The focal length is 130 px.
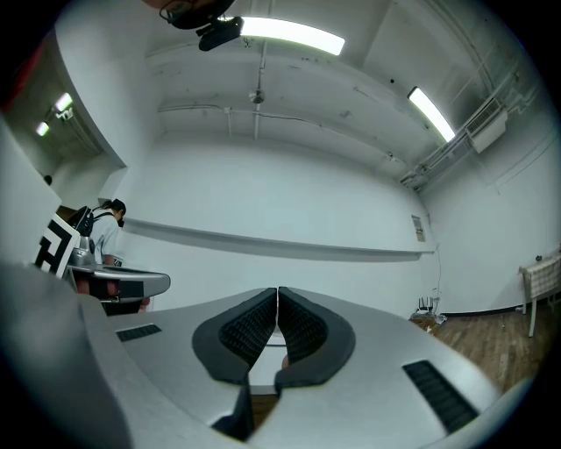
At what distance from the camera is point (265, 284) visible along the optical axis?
4.107 ft

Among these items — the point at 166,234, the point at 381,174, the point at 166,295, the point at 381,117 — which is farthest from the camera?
the point at 381,174

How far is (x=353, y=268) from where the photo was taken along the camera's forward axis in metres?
1.482

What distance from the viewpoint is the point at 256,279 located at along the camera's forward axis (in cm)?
125.4

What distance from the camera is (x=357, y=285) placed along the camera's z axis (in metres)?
1.411

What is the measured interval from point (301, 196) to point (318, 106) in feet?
4.531

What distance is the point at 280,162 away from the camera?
1706 mm

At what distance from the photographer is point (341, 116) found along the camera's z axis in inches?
61.87

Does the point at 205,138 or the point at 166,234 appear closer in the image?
the point at 166,234

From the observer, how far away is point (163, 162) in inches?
54.64

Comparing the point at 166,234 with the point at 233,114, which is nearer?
the point at 166,234

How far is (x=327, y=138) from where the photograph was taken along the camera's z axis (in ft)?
5.834

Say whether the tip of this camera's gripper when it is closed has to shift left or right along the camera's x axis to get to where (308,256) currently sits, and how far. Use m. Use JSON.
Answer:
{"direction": "right", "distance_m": 0.324}

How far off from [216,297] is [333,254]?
4.495 feet

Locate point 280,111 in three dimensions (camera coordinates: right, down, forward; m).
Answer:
(0.015, -1.506, 1.512)

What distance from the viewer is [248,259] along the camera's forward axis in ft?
4.310

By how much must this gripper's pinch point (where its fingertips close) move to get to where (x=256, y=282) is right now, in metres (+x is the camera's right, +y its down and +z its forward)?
(-0.228, 0.563, 1.135)

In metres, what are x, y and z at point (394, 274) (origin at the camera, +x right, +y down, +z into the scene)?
(1.758, 0.820, 1.561)

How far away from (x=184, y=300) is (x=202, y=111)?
238.8cm

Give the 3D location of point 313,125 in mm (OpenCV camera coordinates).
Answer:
(459, -1309, 1553)

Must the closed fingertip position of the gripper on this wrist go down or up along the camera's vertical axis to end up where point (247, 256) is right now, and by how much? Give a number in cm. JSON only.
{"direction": "down", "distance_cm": 31.1}

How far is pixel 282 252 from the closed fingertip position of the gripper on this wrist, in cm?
133.1

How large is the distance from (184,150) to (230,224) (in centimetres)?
138.6

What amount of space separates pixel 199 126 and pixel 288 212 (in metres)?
1.941

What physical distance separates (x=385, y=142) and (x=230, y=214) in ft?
9.065

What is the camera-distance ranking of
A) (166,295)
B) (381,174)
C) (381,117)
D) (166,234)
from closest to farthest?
(166,295) → (166,234) → (381,117) → (381,174)

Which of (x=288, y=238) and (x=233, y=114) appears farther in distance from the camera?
(x=233, y=114)
